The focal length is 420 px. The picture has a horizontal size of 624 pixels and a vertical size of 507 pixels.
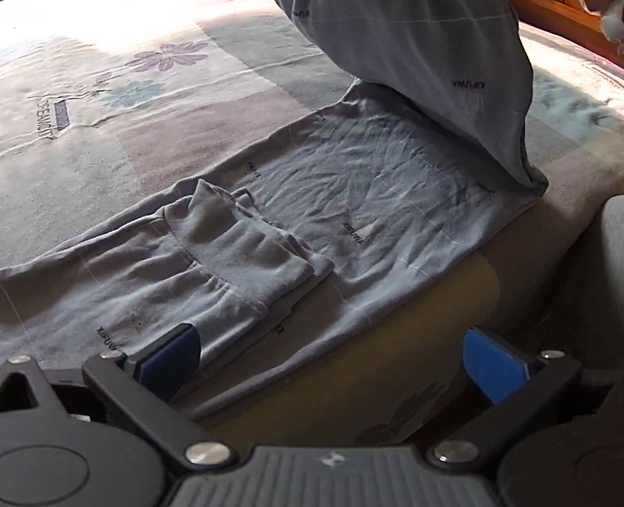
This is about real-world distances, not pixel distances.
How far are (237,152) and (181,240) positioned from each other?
0.101 m

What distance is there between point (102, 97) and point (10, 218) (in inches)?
7.78

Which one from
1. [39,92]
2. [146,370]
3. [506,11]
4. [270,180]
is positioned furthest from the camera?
[39,92]

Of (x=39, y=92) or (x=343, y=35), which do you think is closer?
(x=343, y=35)

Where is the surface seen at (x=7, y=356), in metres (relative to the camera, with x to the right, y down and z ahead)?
(-0.164, 0.058, 0.178)

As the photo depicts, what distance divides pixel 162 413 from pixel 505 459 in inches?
2.48

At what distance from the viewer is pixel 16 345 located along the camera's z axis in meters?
0.185

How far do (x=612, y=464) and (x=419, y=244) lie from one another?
0.713 feet

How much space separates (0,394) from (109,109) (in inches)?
14.71

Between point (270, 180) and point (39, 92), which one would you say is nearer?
point (270, 180)

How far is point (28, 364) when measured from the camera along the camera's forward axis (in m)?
0.084

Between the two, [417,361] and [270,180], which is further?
[270,180]

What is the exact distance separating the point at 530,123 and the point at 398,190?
0.738ft

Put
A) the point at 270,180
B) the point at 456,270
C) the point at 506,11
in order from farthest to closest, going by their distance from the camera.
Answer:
the point at 270,180, the point at 456,270, the point at 506,11

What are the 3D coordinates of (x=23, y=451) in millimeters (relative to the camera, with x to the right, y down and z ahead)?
(-50, 35, 54)

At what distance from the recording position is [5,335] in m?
0.187

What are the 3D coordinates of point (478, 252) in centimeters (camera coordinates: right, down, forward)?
(11.1, 0.0, 26.7)

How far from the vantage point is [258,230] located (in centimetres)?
23.6

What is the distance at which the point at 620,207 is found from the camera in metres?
0.318

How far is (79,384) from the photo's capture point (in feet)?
0.287

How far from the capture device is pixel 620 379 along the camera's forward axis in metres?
0.075

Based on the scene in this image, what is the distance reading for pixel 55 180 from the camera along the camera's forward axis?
0.289 meters

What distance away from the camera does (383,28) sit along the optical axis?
0.233m
